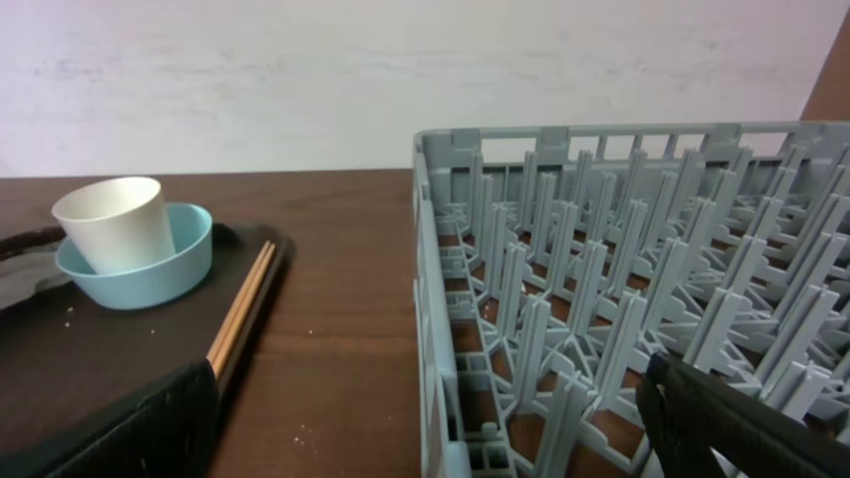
1. Please report the distance between the fingertips and the bowl at (142, 287). Measure in centimetres.
33 cm.
2. fingertips to the white cup under 19 cm?
No.
